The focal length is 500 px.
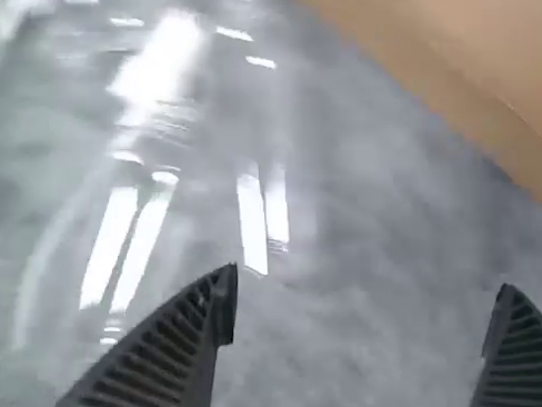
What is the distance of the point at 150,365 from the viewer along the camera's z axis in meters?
0.096

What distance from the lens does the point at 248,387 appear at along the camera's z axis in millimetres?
219

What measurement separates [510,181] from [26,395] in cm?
22.6

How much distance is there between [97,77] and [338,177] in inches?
4.20

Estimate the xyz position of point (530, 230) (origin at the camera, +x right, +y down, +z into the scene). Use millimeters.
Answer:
(117, 12, 221)

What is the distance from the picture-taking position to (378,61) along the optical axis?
0.212 metres

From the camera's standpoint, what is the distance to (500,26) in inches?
8.74

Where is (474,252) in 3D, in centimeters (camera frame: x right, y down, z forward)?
(9.1, 2.2, 22.0)

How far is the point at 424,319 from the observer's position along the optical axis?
8.70 inches

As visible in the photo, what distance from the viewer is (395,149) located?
8.51 inches

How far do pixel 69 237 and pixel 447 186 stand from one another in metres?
0.162

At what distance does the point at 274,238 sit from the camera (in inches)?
8.45

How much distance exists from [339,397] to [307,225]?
7.8 cm

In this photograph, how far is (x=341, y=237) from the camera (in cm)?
21.7

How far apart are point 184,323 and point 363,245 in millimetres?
123

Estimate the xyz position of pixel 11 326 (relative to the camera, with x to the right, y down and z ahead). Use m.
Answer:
(-0.105, 0.050, 0.210)

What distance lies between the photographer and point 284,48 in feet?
0.688

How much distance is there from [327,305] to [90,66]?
139 mm
